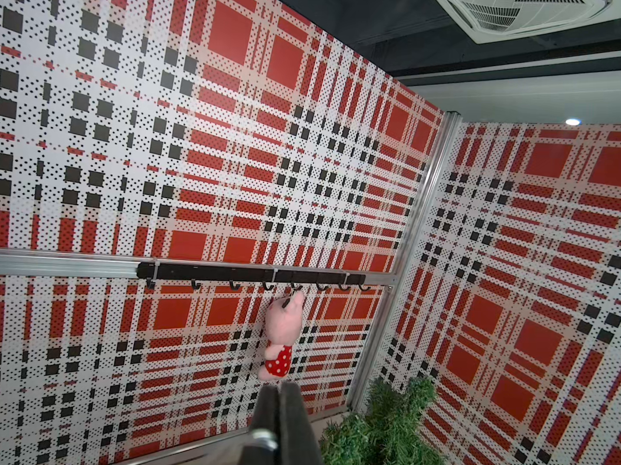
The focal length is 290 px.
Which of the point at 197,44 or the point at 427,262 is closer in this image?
the point at 197,44

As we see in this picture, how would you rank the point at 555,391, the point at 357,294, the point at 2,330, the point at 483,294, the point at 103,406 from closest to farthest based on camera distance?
the point at 2,330 < the point at 103,406 < the point at 555,391 < the point at 483,294 < the point at 357,294

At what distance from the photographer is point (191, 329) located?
63.1 centimetres

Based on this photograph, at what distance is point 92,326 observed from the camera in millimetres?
499

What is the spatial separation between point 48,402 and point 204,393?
1.071ft

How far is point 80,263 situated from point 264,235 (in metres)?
0.35

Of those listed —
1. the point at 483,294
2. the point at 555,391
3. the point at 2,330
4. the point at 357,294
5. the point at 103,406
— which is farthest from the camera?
the point at 357,294

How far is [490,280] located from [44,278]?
96.2 cm

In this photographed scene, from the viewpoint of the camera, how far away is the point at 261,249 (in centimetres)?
66.4

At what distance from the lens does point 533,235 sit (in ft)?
2.45

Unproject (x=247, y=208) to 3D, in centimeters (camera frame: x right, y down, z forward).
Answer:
(-13.6, -4.8, 60.7)

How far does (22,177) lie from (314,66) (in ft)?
1.75

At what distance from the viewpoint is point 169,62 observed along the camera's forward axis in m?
0.44

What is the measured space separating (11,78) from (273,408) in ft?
1.70

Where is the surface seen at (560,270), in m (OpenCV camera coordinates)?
(0.539, 0.078, 0.706)

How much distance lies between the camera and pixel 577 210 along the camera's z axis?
2.282ft

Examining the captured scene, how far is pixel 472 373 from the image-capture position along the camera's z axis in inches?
31.97

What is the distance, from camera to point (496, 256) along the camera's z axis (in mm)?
800

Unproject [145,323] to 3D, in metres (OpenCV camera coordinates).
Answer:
(-0.337, 0.174, 0.560)

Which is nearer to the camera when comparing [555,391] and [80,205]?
[80,205]

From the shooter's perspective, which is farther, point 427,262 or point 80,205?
point 427,262

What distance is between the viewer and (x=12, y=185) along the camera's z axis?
0.37m

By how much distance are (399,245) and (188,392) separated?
0.72 m
